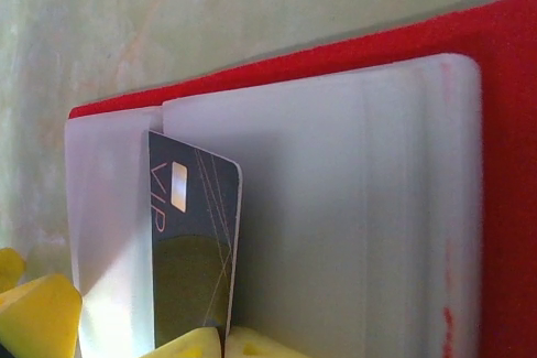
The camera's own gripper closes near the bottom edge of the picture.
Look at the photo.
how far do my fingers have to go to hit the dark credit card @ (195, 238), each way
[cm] Left by 1 centimetre / up by 2 centimetres / forward by 2 centimetres
